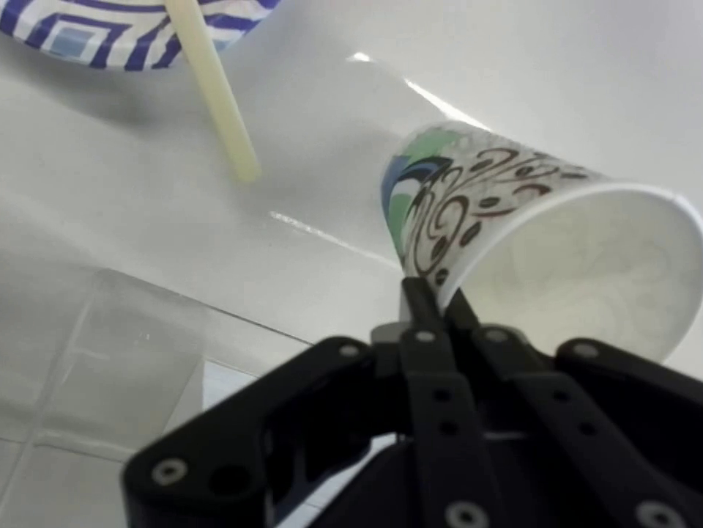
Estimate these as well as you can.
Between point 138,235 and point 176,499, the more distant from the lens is point 138,235.
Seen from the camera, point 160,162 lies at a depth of 25.0 cm.
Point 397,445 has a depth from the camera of 9.5 cm.
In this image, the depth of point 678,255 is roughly 16.9 cm.
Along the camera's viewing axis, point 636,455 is 8.2 cm out.
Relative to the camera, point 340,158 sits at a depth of 26.7 cm.
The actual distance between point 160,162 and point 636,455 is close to 22.7 cm.
